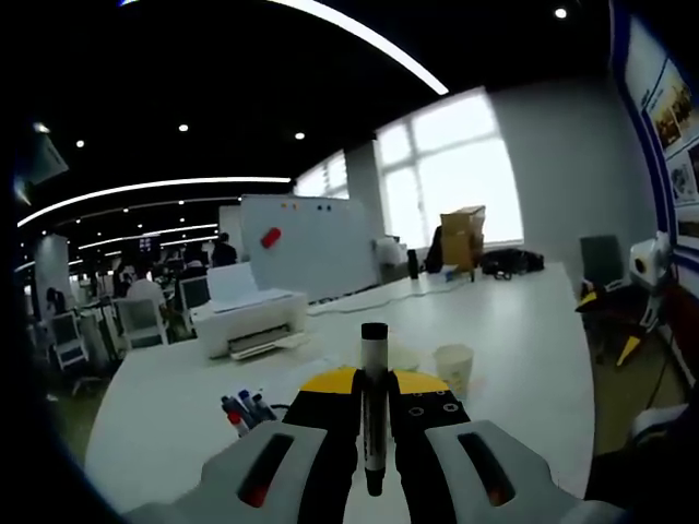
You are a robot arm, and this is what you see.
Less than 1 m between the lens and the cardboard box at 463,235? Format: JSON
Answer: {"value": false}
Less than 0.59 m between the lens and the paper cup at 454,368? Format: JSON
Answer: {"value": true}
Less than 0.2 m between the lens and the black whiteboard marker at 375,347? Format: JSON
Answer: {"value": true}
